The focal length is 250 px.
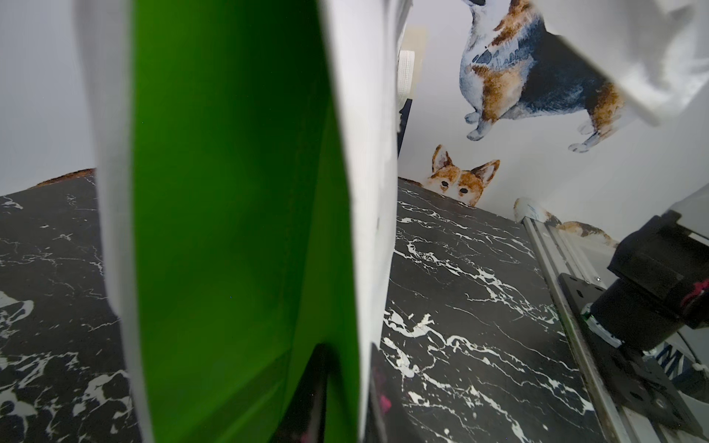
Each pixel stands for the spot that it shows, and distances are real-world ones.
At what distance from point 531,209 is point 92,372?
29.64 inches

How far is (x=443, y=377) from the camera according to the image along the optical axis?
24.0cm

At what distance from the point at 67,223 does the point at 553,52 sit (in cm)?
79.7

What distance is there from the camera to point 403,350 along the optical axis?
0.253 metres

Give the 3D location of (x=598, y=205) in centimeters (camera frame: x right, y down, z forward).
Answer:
(54.0, -2.1, 53.0)

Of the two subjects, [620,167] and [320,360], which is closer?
[320,360]

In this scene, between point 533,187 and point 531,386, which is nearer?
point 531,386

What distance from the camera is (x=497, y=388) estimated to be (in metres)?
0.243

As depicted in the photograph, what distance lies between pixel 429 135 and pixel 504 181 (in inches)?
8.04

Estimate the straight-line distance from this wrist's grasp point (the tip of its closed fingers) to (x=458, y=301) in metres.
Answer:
0.280

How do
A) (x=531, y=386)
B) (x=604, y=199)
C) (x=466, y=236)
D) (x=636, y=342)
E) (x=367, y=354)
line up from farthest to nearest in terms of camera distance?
1. (x=604, y=199)
2. (x=466, y=236)
3. (x=636, y=342)
4. (x=531, y=386)
5. (x=367, y=354)

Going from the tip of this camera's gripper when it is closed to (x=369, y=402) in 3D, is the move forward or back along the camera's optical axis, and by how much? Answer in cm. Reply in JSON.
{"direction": "back", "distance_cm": 3.1}

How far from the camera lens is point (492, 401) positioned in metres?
0.232

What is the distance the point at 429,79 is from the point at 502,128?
19.3 cm

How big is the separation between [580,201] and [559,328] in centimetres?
35.7

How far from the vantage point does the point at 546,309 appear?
0.352 m

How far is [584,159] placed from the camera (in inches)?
20.07

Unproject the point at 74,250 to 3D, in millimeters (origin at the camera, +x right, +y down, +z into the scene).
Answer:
(-288, 34, 260)

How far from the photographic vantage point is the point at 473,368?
0.835 feet

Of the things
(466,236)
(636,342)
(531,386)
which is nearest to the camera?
(531,386)

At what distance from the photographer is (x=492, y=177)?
1.941 ft

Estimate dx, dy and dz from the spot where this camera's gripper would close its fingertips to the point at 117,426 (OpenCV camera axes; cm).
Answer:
(-14.9, 7.8, 6.5)

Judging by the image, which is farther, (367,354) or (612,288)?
(612,288)

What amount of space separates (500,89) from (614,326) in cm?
43.6

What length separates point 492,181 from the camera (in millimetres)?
595

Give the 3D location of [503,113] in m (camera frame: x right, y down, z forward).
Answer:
(0.339, -0.207, 0.535)

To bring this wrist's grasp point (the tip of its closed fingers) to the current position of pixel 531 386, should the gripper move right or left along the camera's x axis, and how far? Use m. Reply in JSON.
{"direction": "right", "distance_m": 0.189}
